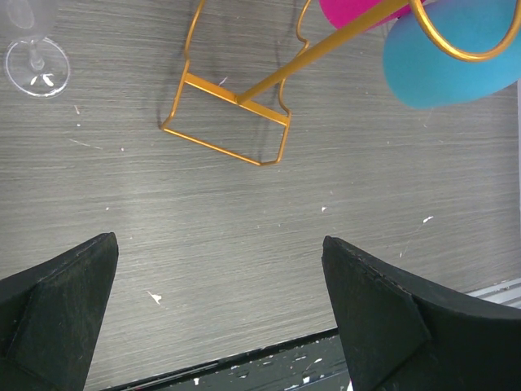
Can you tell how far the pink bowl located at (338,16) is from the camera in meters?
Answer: ~0.335 m
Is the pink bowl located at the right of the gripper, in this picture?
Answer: Yes
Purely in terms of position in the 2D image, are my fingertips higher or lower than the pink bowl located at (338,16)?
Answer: Lower
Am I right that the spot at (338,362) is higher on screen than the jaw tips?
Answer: No
